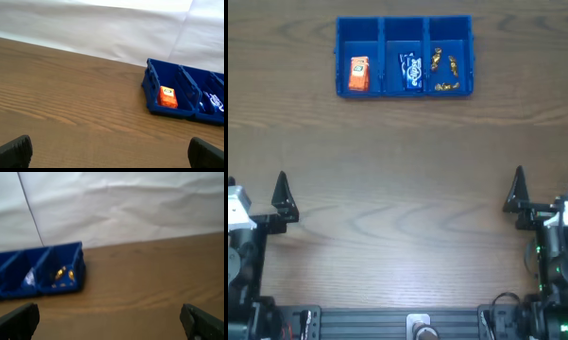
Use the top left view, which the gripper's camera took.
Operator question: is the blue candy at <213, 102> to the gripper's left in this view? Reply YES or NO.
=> NO
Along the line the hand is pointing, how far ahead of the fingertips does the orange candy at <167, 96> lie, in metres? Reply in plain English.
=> The axial distance from the jaws to the orange candy at <167, 96> is 0.27 m.
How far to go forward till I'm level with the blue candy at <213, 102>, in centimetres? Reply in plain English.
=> Along where the gripper points, the separation between its tips and the blue candy at <213, 102> is 28 cm.
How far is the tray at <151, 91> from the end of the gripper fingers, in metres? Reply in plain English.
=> Measured at the fingertips, my distance to the tray at <151, 91> is 0.32 m.
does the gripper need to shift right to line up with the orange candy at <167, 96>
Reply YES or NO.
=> YES
